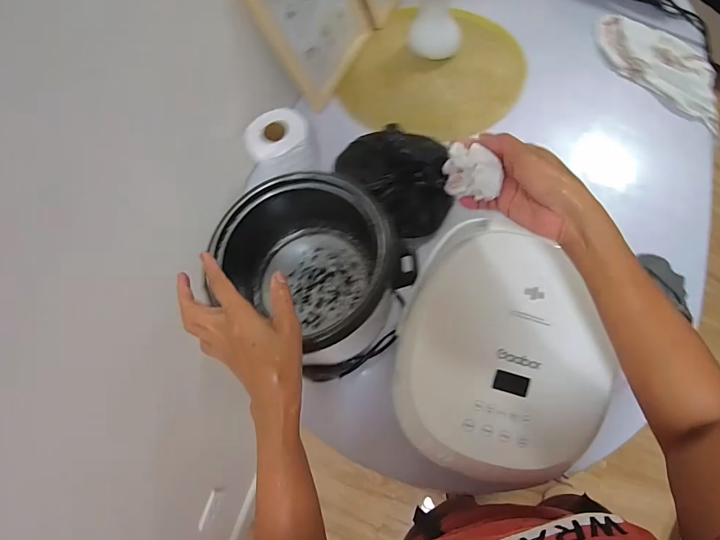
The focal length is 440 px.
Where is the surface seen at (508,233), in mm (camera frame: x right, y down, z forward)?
(153, -40, 440)

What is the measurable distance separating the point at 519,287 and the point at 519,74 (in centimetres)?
53.0

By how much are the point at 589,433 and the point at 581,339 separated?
0.302 ft

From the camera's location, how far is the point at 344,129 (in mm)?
740

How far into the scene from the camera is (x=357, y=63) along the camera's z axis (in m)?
0.81

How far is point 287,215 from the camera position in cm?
60.7

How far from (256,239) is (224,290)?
0.809 feet

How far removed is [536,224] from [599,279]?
0.07 meters

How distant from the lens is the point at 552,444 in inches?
14.24

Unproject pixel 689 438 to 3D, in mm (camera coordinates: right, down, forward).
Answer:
(248, 119, 246)

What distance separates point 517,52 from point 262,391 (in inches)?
30.16

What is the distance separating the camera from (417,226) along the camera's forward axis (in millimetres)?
619

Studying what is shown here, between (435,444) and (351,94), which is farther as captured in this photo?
(351,94)

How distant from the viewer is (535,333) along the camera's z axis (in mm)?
394

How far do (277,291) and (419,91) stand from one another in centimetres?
53.7

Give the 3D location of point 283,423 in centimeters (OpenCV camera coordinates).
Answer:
(-6.3, 12.4, 34.1)

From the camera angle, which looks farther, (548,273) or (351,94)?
(351,94)

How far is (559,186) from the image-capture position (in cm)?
32.6

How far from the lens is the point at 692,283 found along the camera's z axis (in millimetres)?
538

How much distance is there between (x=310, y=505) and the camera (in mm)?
357
